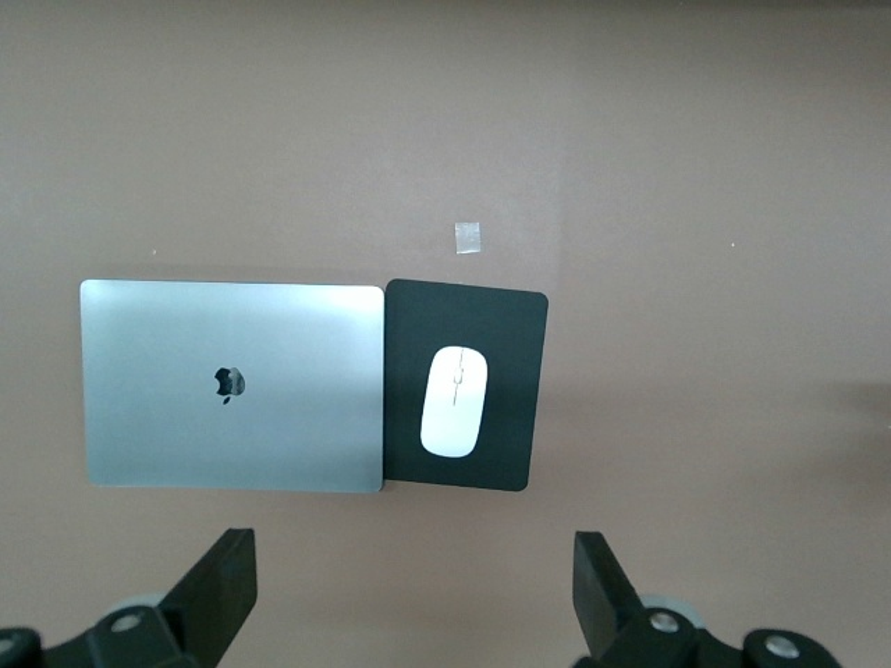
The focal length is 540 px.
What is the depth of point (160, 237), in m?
0.531
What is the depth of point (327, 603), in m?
0.571
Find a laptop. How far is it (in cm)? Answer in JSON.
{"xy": [245, 386], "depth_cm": 53.3}
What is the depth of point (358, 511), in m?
0.561
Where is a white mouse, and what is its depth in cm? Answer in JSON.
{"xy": [460, 369], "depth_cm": 53.3}
